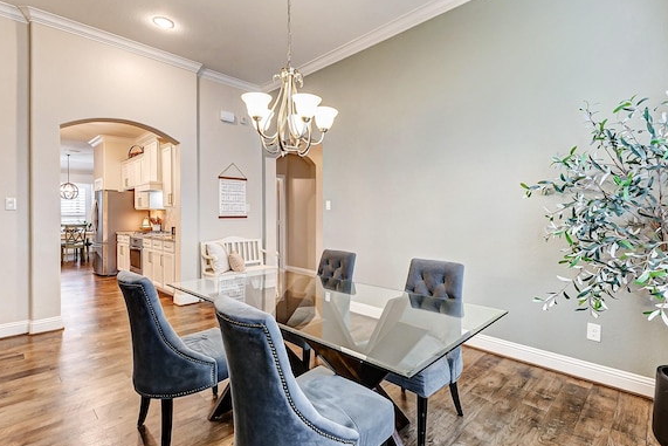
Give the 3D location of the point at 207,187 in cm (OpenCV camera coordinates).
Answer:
(-173, -48, 481)

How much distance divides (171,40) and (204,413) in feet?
12.4

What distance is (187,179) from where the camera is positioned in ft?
15.1

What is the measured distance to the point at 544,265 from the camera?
8.73 ft

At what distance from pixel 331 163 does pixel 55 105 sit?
9.59ft

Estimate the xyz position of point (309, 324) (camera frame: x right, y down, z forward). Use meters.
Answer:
(-0.12, 0.52, 1.81)

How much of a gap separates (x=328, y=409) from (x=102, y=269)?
683cm

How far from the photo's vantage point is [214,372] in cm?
180

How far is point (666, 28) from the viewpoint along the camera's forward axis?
2.16 m

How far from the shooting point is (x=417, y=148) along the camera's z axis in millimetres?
3477

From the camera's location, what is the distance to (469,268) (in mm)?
3091

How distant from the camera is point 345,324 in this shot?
181 centimetres

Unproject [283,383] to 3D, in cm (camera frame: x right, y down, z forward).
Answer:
(-15, 50, 109)

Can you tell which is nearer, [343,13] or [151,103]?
[343,13]

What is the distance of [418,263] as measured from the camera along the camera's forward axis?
2538 millimetres

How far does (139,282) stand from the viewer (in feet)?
5.32

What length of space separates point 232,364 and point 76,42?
13.6 ft

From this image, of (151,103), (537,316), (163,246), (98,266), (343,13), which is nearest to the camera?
(537,316)

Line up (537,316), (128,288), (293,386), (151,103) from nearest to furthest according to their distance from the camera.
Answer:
(293,386), (128,288), (537,316), (151,103)

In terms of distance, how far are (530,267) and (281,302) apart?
1.96 m

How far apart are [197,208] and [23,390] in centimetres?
263

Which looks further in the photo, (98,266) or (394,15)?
(98,266)

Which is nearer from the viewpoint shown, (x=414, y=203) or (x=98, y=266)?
(x=414, y=203)
